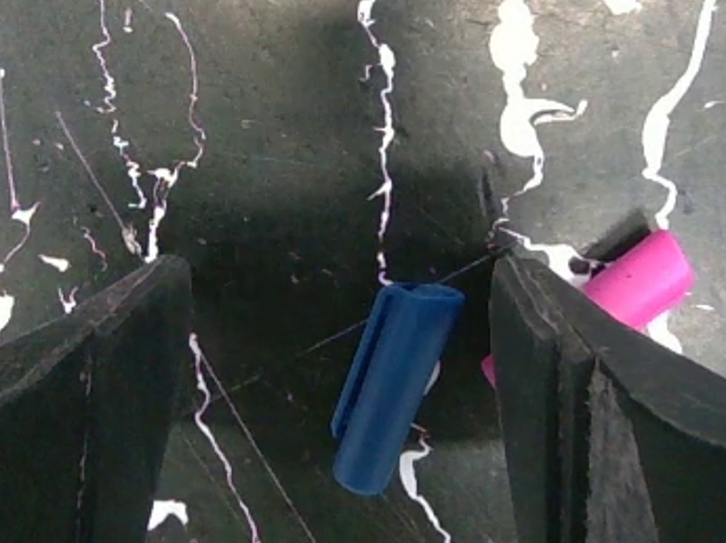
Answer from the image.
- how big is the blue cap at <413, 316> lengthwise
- Roughly 4.1 centimeters.
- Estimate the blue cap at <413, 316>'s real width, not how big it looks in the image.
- Roughly 1.5 centimeters.
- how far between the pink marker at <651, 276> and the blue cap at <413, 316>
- Roughly 4.3 centimeters.
